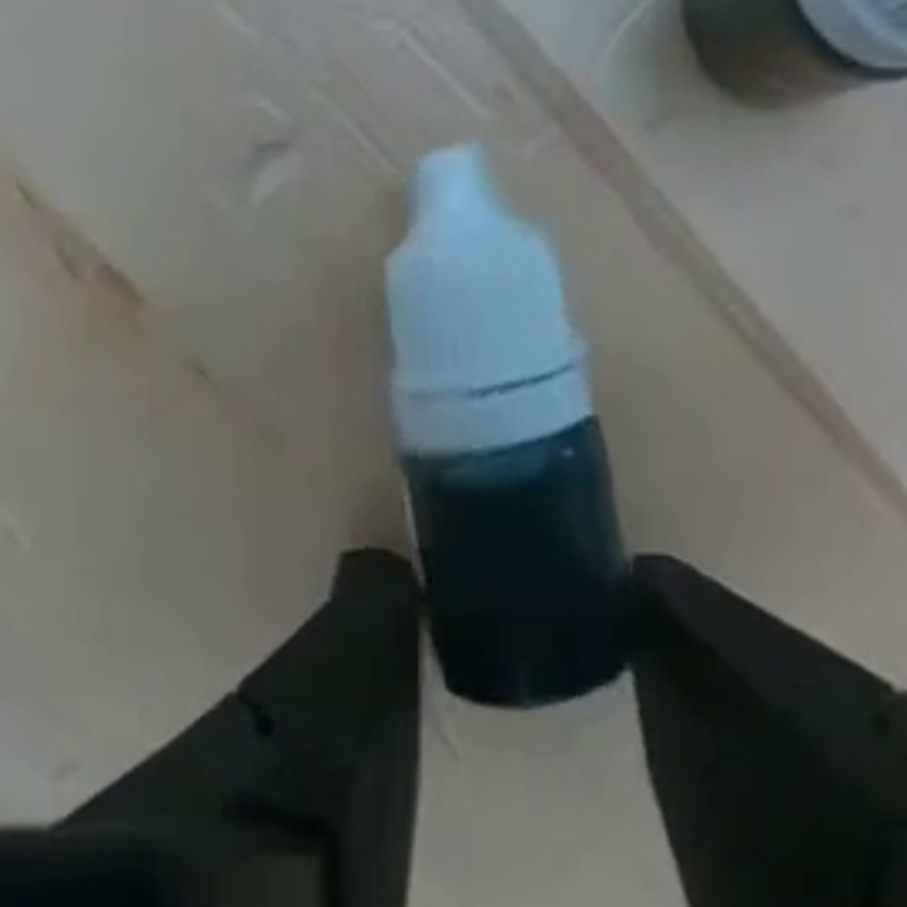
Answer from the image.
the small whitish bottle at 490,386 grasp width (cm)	1.7
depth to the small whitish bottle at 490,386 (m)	0.094
